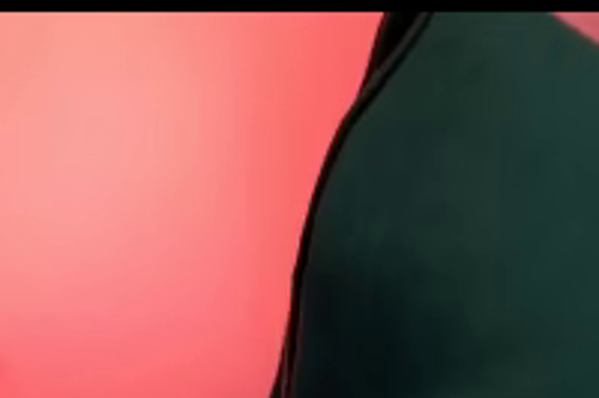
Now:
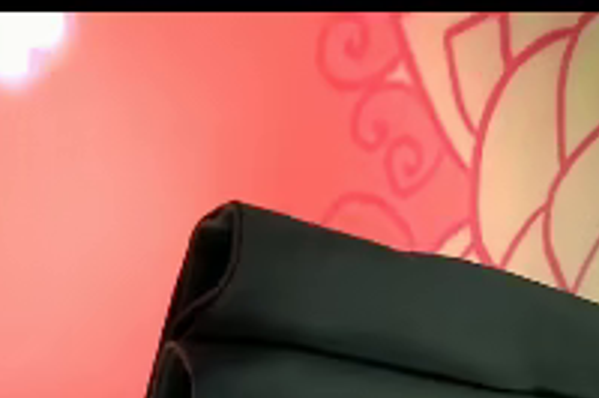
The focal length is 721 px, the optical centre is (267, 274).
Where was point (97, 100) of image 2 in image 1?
out of view
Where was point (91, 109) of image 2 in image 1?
out of view
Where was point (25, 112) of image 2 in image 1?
out of view
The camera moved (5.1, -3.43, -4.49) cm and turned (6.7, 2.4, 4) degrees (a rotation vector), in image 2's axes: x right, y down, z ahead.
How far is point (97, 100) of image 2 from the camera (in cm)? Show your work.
In image 1: out of view, so can't triangulate
Depth ~ 23.1 cm
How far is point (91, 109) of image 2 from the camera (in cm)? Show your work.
In image 1: out of view, so can't triangulate
Depth ~ 23.1 cm
